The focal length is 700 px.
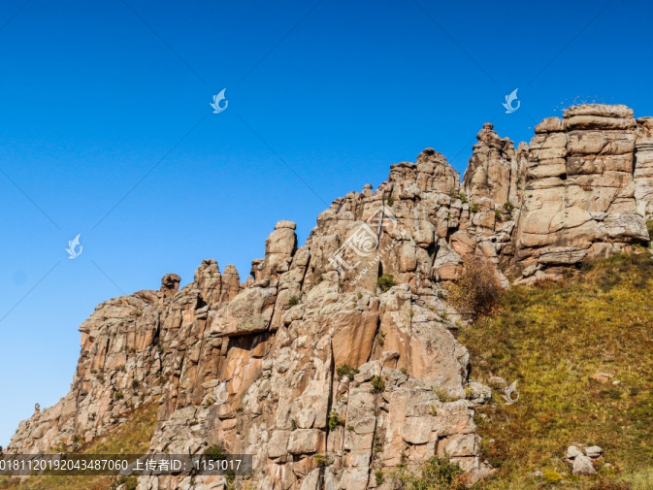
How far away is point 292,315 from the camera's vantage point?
176ft

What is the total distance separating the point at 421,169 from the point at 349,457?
38452 mm

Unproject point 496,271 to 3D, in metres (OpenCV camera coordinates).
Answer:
(15.68, 2.42, 64.21)

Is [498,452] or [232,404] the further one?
[232,404]

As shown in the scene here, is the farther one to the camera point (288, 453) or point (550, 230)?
point (550, 230)

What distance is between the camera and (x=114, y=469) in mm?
75596

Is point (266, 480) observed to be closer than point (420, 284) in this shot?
Yes

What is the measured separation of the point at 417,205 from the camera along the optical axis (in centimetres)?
6431

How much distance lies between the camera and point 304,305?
53.7 m

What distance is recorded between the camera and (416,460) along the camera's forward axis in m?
41.3

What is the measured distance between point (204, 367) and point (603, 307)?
36694 millimetres

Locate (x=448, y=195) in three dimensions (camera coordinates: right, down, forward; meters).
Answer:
(12.49, -5.05, 71.28)

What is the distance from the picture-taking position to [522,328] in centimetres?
5572

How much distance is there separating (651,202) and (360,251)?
3000cm

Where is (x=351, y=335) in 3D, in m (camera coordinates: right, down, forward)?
(1.75, 6.23, 48.54)

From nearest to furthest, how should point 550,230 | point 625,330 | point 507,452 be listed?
point 507,452, point 625,330, point 550,230

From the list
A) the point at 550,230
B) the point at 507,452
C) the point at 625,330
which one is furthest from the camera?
the point at 550,230

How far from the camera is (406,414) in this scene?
43226mm

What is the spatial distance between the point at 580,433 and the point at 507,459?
483 cm

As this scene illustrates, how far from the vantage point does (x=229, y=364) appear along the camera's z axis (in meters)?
61.6

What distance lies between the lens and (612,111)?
69.7m

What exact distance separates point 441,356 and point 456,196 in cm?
2943

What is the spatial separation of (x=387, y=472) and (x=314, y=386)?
308 inches
